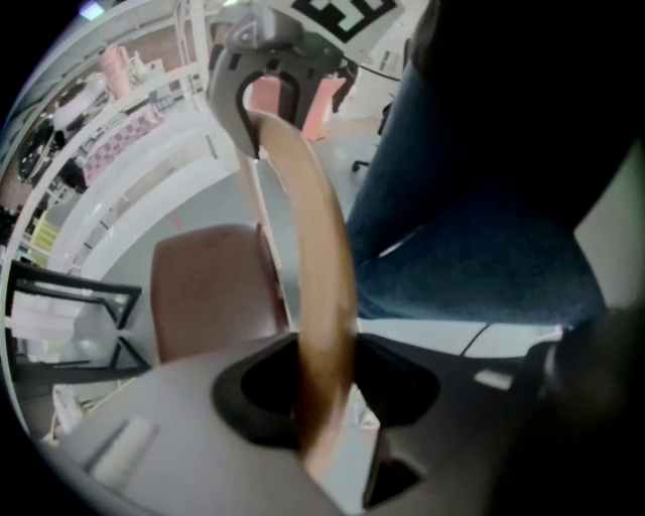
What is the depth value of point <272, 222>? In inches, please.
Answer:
32.2 in
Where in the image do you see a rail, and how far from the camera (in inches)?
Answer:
<324, 301>, 2.9 in
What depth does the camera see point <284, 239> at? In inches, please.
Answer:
31.3 in
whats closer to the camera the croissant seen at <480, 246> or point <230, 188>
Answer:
not visible
